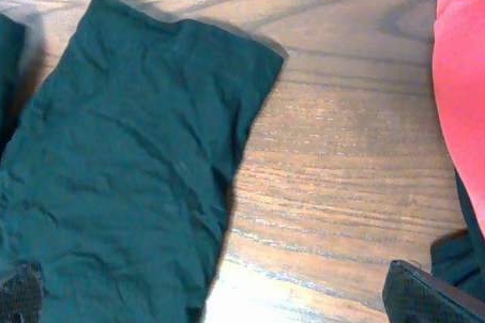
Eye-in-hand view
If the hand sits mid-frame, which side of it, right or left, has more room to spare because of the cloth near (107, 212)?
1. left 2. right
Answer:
2
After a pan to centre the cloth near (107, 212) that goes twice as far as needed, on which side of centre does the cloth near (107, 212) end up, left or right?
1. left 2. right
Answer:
2
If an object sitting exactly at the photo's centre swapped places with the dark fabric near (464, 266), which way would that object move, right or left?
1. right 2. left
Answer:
1
